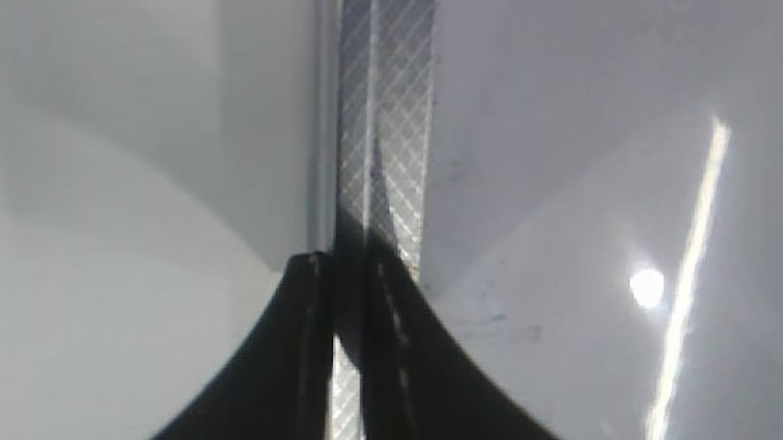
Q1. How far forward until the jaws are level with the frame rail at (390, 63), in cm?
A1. 0.7 cm

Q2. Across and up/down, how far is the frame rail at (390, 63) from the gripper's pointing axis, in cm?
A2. 0.6 cm right, then 4.6 cm up

